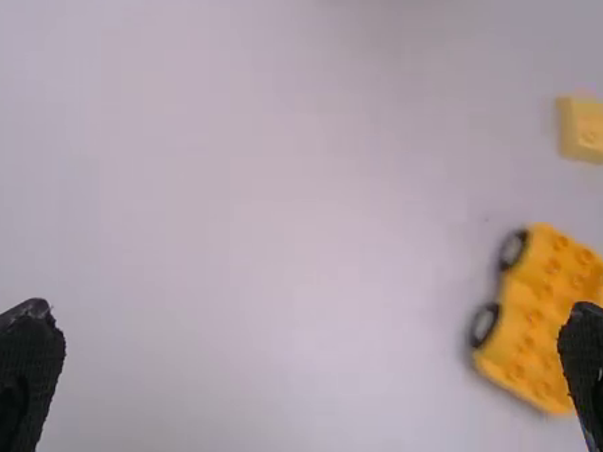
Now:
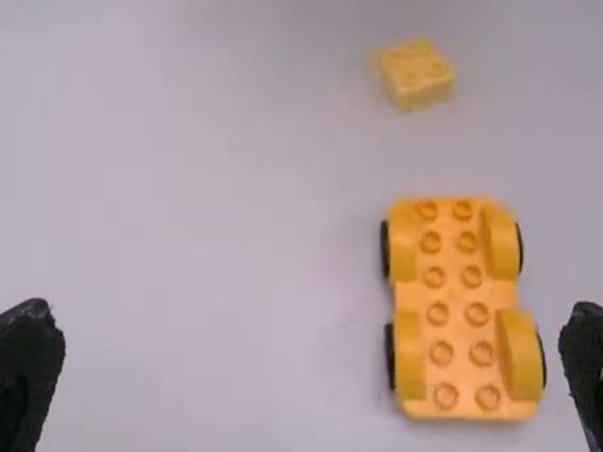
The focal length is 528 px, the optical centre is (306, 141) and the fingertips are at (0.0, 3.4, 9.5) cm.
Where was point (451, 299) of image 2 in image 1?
[547, 313]
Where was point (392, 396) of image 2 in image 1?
[470, 355]
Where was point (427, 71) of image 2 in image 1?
out of view
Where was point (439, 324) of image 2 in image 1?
[532, 325]
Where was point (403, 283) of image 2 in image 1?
[519, 283]
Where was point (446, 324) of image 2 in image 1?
[536, 328]
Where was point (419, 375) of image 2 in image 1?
[504, 349]
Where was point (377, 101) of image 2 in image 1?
[547, 139]
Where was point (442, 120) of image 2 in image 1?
[592, 179]
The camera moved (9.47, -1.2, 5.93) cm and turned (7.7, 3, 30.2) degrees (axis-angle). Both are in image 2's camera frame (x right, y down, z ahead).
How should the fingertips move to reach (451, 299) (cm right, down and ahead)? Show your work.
Same point in image 1: (547, 313)
Lens distortion: small
Corrected for the turn = (547, 313) rotated by (-7.7, -3, -30.2) degrees = (595, 244)
Shift in x = 595 − 451 = 144 px
Pixels from centre = 595 − 306 = 289 px
Depth = (focal length × move right − pixels from centre × move ahead) ÷ shift = (528 × 9.47 − 289 × 5.93) ÷ 144 = (5000.16 − 1713.77) ÷ 144 = 3286.39 ÷ 144 = 22.8 cm
Right of the camera = (x − centre x) × depth ÷ focal length = (451 − 306) × 22.8 ÷ 528 = 6.3 cm
Down from the camera = (y − centre y) × depth ÷ focal length = (299 − 141) × 22.8 ÷ 528 = 6.8 cm
From the fingertips = (right, down, depth) − fingertips = (6.3, 6.8, 22.8) − (0.0, 3.4, 9.5) = (6.3, 3.4, 13.3) cm
Would the fingertips close on that exact spot? no
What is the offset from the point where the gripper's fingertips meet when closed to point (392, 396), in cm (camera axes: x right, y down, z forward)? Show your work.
Same point in image 1: (470, 355)
Lens distortion: small
Corrected for the turn = (470, 355) rotated by (-7.7, -3, -30.2) degrees = (555, 323)
Shift in x = 555 − 392 = 163 px
Pixels from centre = 555 − 306 = 249 px
Depth = (focal length × move right − pixels from centre × move ahead) ÷ shift = (528 × 9.47 − 249 × 5.93) ÷ 163 = (5000.16 − 1476.57) ÷ 163 = 3523.59 ÷ 163 = 21.6 cm
Right of the camera ≈ 3.5 cm
Down from the camera ≈ 10.6 cm
From the fingertips = (right, down, depth) − fingertips = (3.5, 10.6, 21.6) − (0.0, 3.4, 9.5) = (3.5, 7.2, 12.1) cm
Would the fingertips close on that exact spot? no
